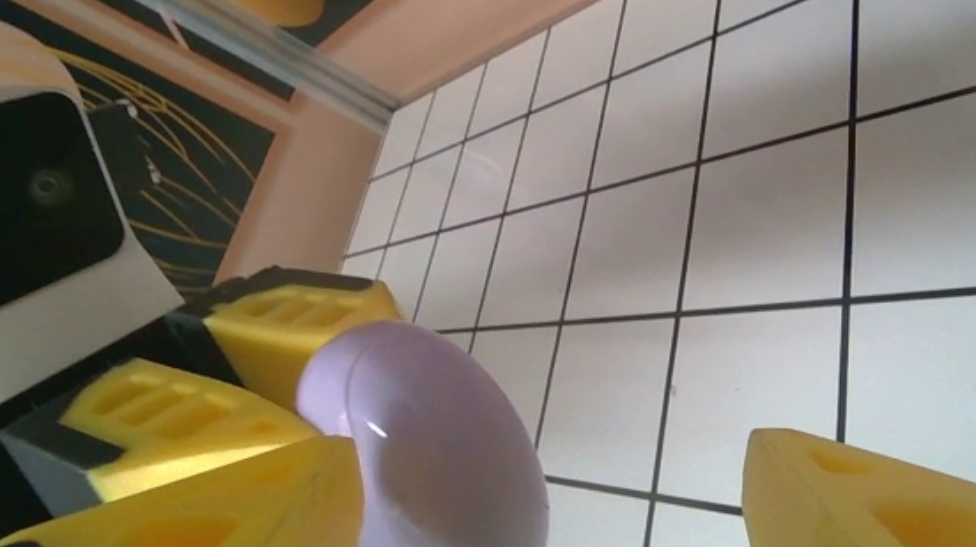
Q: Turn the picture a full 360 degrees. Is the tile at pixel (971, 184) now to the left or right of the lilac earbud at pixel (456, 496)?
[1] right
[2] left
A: 1
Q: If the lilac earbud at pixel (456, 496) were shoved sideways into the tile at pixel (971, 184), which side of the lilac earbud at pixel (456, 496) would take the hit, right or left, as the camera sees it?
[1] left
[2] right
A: 2
